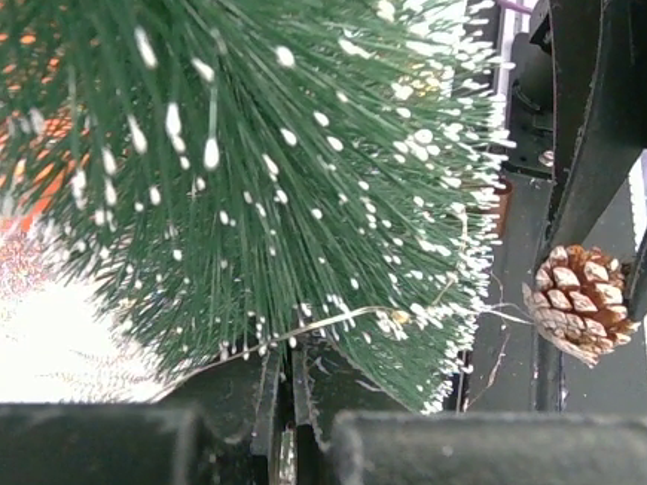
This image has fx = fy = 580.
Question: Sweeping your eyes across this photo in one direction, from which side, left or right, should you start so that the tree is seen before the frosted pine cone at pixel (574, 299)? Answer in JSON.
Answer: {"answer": "left"}

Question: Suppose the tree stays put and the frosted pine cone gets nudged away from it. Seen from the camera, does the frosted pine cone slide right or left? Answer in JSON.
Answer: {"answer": "right"}

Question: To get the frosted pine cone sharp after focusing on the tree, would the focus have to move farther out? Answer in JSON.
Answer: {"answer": "yes"}

